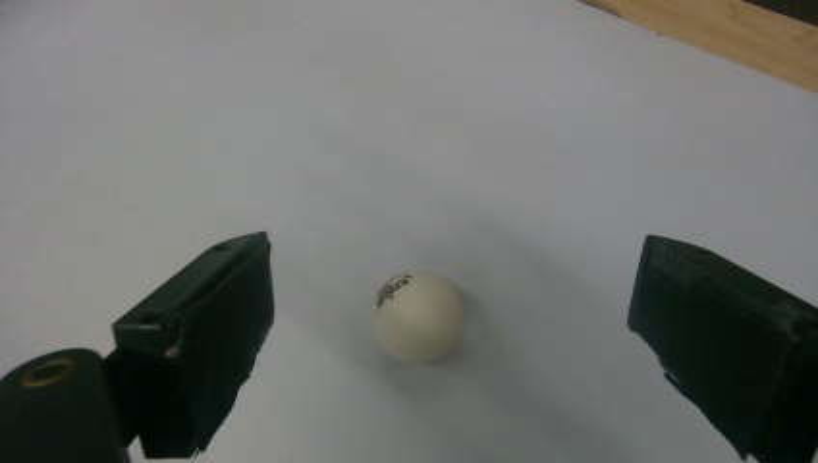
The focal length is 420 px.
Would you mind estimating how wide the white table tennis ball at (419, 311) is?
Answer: Approx. 3.7 centimetres
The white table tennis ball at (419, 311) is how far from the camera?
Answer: Approx. 17.2 centimetres
